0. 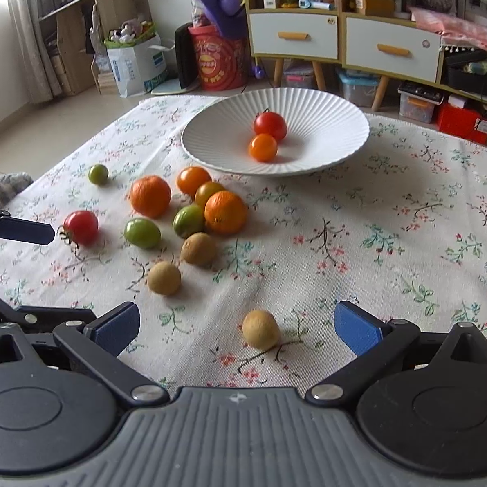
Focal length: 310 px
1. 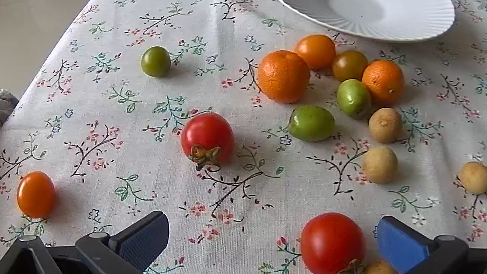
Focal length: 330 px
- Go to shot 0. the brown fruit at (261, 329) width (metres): 0.025
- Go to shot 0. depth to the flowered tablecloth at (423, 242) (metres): 0.238
